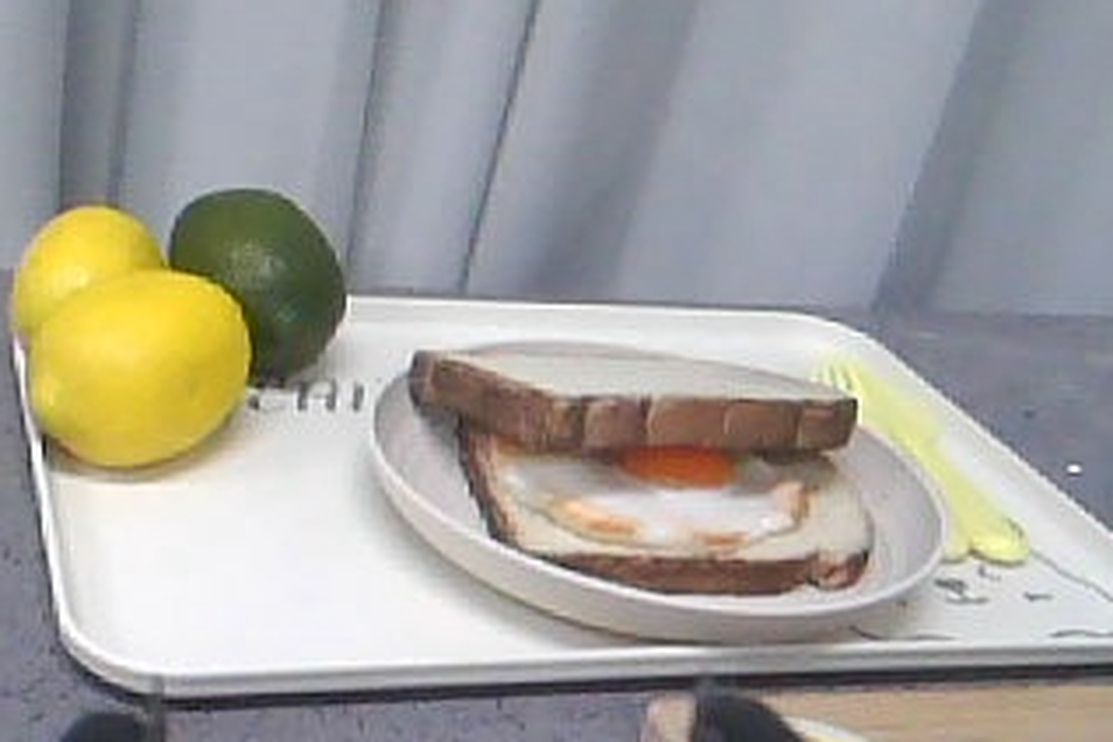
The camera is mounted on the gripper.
I need the width of the lemon @ (138,369).
roughly 7.3 cm

